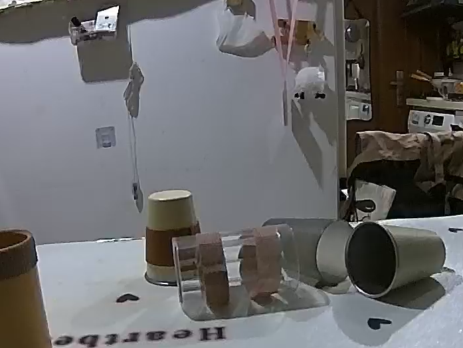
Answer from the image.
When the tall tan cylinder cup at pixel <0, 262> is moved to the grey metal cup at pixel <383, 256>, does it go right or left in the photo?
right

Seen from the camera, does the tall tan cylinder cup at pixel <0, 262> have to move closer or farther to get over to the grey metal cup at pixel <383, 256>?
farther

